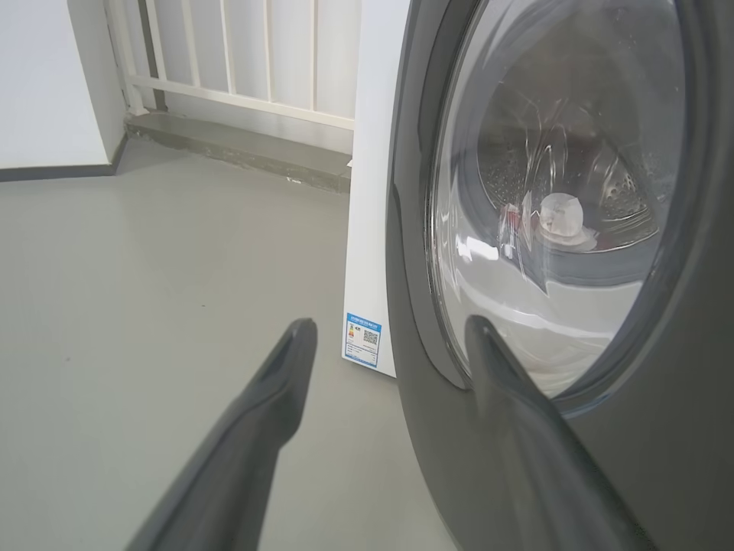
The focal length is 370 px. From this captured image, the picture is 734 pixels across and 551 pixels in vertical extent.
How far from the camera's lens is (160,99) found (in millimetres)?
1694

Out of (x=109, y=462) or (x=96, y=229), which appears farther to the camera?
(x=96, y=229)

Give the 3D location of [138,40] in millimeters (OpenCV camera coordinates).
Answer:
(-913, -939, 1543)

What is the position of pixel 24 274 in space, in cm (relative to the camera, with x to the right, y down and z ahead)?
(-85.3, -0.3, 94.5)

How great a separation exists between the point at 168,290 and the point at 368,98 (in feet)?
2.332

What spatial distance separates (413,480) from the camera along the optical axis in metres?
0.563

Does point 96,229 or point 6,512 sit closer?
point 6,512

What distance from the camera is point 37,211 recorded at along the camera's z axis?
118.9cm

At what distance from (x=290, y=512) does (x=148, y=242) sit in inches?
34.47

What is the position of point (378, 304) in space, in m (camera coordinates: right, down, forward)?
(0.021, 0.050, 0.627)

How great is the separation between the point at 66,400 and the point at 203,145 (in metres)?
1.162

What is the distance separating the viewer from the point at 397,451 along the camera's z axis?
605 millimetres

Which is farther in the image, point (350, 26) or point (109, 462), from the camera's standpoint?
point (350, 26)

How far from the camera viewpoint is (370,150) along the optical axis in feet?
1.647

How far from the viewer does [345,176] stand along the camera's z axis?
1.342m

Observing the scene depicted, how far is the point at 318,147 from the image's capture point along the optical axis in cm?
152.9

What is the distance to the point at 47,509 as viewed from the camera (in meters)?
0.504

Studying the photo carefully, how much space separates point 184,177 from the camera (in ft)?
4.736

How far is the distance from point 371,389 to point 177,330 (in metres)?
0.442

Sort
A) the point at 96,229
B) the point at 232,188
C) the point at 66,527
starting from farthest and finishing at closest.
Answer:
the point at 232,188 → the point at 96,229 → the point at 66,527

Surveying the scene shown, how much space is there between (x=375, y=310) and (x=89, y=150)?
139.0cm

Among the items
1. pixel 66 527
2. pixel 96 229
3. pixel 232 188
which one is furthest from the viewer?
pixel 232 188

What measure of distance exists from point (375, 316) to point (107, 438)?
480 millimetres
